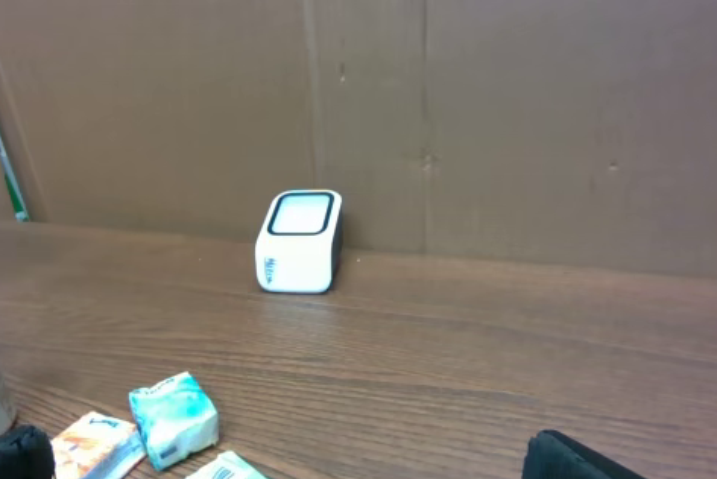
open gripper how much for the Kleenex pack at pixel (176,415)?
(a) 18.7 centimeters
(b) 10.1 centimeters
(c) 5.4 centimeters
c
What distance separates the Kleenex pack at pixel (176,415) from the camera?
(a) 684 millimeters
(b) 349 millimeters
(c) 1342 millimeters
b
